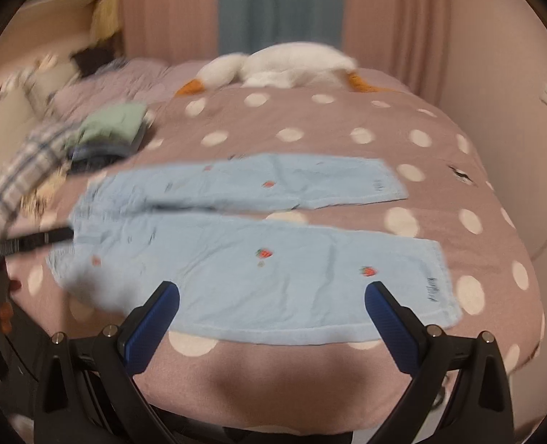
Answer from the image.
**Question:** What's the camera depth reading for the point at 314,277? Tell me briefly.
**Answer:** Roughly 27.9 centimetres from the viewpoint.

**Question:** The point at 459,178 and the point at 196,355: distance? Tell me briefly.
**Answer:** About 71.2 centimetres.

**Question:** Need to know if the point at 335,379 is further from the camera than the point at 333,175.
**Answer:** No

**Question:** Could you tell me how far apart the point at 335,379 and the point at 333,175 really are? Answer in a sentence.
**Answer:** It comes to 36.6 centimetres.

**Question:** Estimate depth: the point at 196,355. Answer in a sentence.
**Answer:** I'd say 21.0 centimetres.

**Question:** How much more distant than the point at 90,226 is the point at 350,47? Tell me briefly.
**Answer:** Close to 64.9 centimetres.

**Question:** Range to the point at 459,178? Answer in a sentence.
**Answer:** That's 45.0 centimetres.

